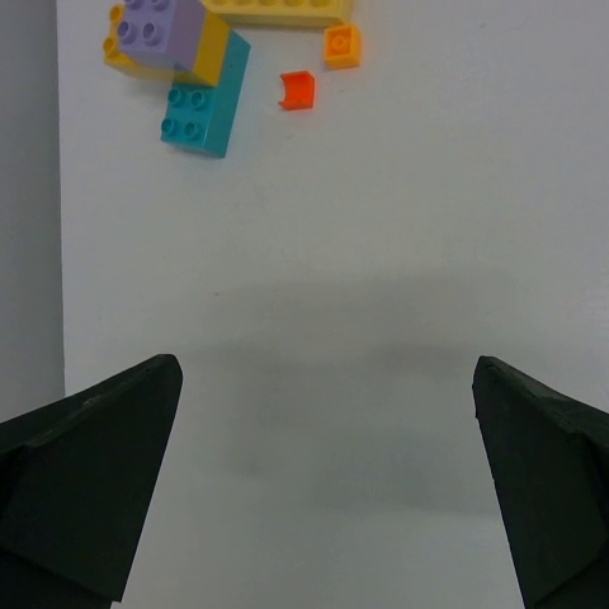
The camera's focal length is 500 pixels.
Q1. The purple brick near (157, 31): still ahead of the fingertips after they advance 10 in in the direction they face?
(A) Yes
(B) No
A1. B

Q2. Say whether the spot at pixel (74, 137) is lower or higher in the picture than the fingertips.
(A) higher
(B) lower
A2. A

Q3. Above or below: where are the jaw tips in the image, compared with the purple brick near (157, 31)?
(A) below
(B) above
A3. A

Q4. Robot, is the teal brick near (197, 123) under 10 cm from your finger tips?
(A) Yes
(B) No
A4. B

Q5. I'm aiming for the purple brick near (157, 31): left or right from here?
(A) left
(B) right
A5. A

